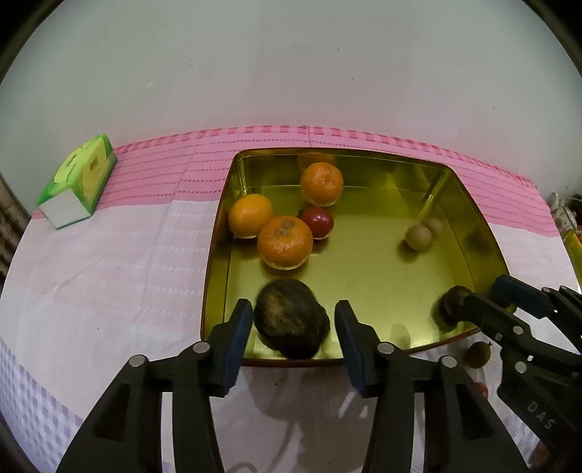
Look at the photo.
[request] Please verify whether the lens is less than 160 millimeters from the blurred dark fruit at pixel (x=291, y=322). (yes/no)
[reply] yes
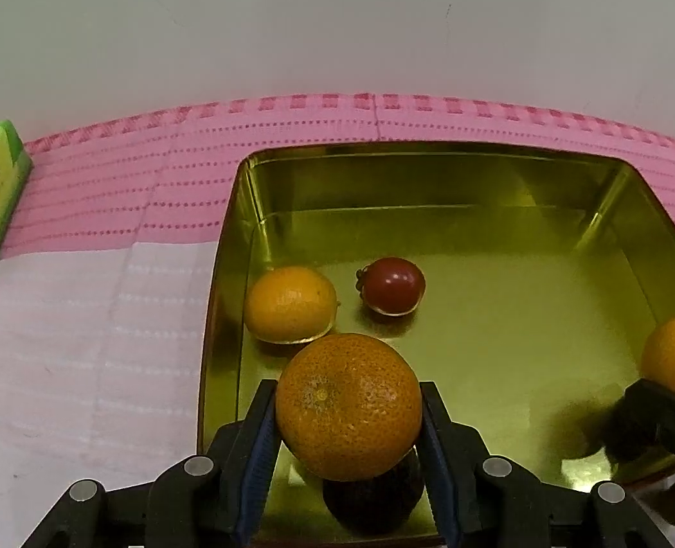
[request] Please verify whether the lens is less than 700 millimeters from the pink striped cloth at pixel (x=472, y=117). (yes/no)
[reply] yes
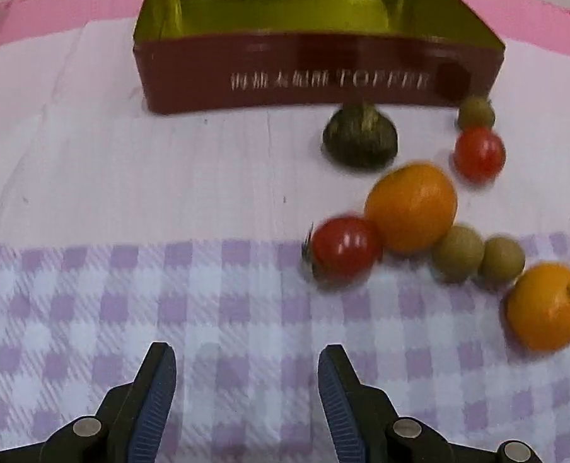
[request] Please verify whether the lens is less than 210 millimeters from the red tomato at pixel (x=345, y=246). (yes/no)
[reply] yes
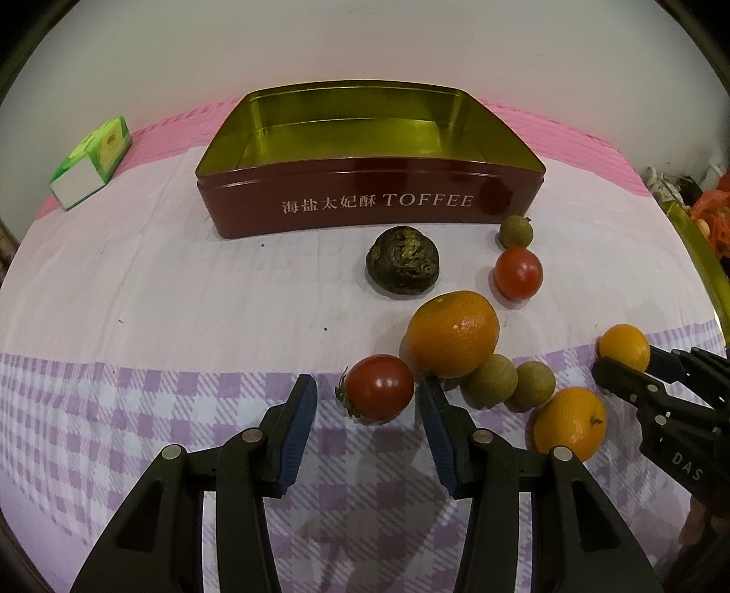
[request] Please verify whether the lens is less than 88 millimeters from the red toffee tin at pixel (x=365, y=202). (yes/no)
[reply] no
